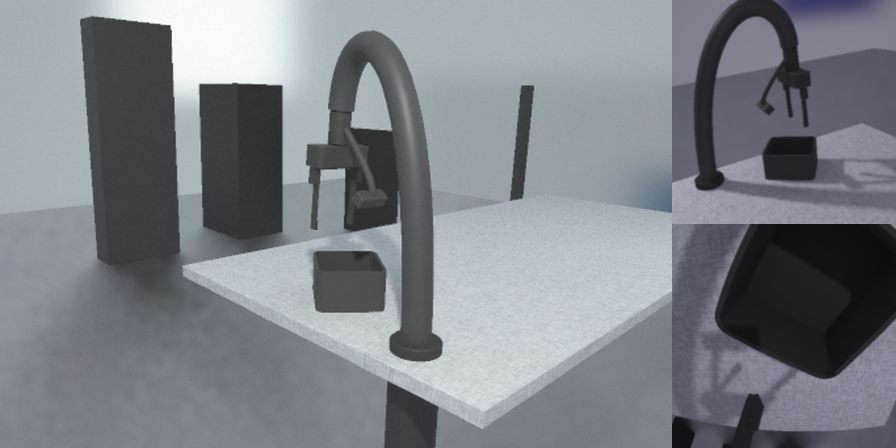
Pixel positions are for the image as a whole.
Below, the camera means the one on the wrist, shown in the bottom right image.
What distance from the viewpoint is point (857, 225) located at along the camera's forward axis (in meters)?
0.160

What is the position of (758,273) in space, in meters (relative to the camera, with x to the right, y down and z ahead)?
(-0.034, -0.077, 0.217)

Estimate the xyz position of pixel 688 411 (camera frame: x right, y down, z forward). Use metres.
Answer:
(-0.333, 0.239, 0.519)

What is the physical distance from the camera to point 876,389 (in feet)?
1.028

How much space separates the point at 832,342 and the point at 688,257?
0.234 meters

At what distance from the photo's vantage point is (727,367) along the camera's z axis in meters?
0.338

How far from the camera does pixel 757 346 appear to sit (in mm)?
178

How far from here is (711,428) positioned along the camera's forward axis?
2.196 metres

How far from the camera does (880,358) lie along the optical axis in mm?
266

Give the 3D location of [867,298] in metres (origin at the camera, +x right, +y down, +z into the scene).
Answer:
(0.094, -0.045, 0.189)

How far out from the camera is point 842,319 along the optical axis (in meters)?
0.228

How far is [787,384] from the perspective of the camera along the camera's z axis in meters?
0.338

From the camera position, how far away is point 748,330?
0.614 ft
